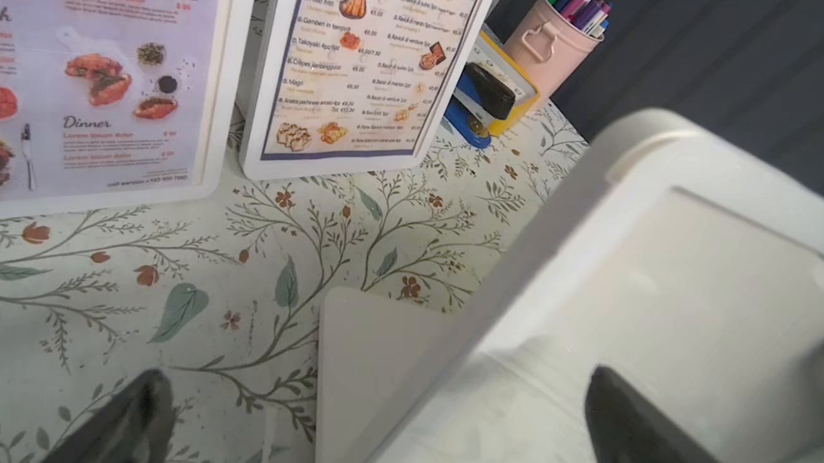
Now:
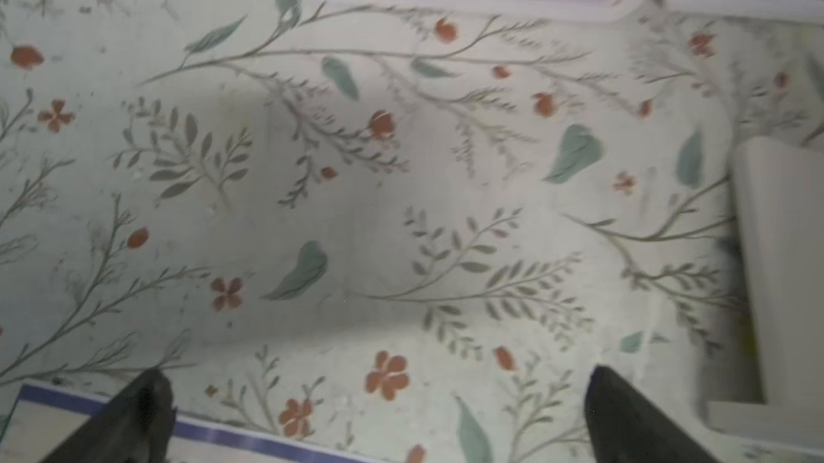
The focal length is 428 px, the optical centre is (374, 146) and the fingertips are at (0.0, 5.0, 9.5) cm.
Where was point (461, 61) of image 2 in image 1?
[53, 257]
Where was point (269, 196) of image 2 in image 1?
out of view
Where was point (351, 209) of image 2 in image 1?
out of view
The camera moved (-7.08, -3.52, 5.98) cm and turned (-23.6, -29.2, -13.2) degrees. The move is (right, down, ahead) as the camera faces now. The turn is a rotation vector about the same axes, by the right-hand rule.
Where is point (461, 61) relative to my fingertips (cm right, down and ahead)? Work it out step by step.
In image 1: (53, 257)
Lens distortion: small
Without the rotation = (53, 257) rotated by (23.6, 29.2, 13.2) degrees = (321, 32)
Parallax in x = 321 − 461 = -140 px
Pixels from centre = 321 − 374 = -53 px
Depth = (focal length × move right − pixels from centre × move ahead) ÷ parallax = (428 × (-7.08) − (-53) × 5.98) ÷ (-140) = (-3030.24 − (-316.94)) ÷ (-140) = -2713.3 ÷ (-140) = 19.4 cm
Right of the camera ≈ 3.9 cm
Down from the camera ≈ -3.6 cm
Offset = (right, down, depth) − fingertips = (3.9, -3.6, 19.4) − (0.0, 5.0, 9.5) = (3.9, -8.6, 9.9) cm
If I closed now, would that point be between the fingertips? no
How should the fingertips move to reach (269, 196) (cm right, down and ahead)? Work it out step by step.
In image 1: out of view, so can't triangulate
Depth by eye ≈ 17.1 cm
Right of the camera = (x − centre x) × depth ÷ focal length = (269 − 374) × 17.1 ÷ 428 = -4.2 cm
Down from the camera = (y − centre y) × depth ÷ focal length = (196 − 146) × 17.1 ÷ 428 = 2.0 cm
Offset = (right, down, depth) − fingertips = (-4.2, 2.0, 17.1) − (0.0, 5.0, 9.5) = (-4.2, -3.0, 7.6) cm
If I closed now, would that point be between the fingertips? no
